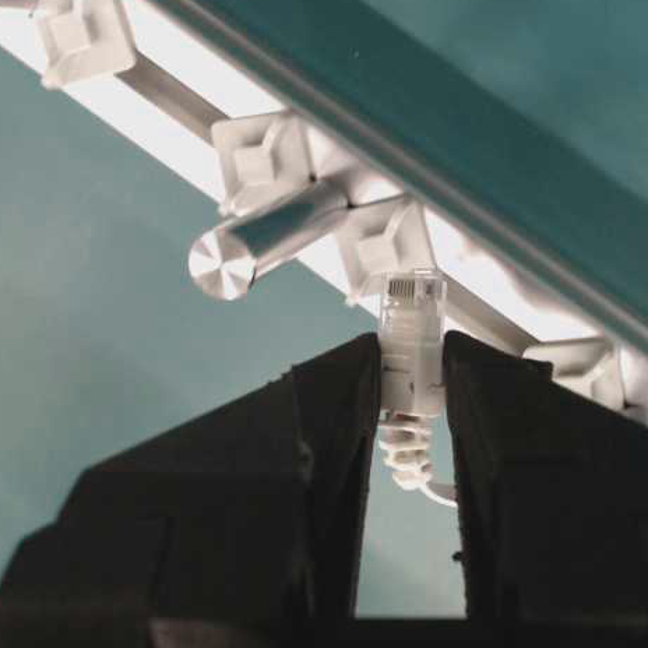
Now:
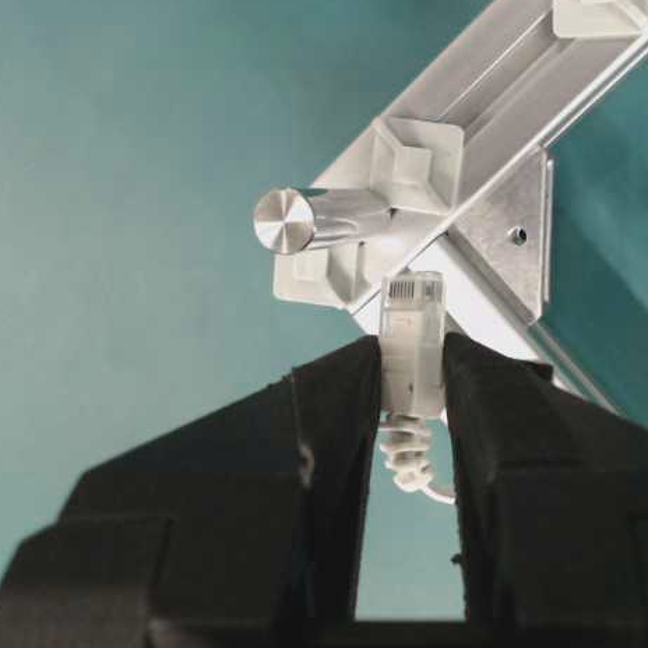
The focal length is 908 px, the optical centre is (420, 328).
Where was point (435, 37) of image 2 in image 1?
out of view
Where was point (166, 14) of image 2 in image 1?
out of view
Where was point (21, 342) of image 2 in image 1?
out of view
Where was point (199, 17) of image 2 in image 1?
out of view
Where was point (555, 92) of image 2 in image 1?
out of view
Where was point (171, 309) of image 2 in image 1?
out of view
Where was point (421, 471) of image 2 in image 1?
moved
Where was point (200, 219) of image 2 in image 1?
out of view
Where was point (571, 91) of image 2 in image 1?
out of view
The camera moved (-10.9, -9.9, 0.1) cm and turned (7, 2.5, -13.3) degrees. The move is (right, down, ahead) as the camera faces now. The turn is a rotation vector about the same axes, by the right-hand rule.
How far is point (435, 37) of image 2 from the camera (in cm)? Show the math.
Same point in image 1: out of view, so can't triangulate
Depth ~ 23.1 cm
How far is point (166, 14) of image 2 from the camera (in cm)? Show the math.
Same point in image 1: out of view, so can't triangulate
Depth ~ 24.7 cm
